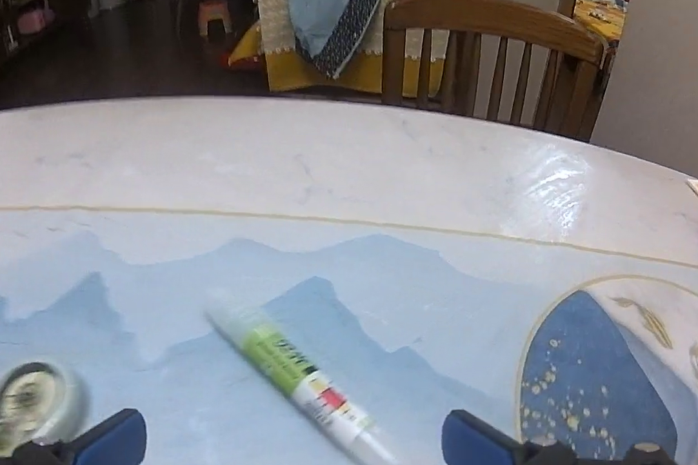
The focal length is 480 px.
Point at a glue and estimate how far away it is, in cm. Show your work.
Position in the image: (248, 328)
Edge pixels: (300, 409), (329, 379)
Size in the image = √((329 − 300)² + (409 − 379)²) = 42 px
Physical size ≈ 1.8 cm
Distance from the camera = focal length × physical size / size in the image = 480 × 1.8 / 42 = 20.6 cm
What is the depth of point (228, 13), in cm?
279.5
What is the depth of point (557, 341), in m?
0.24
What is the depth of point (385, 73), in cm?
82.0
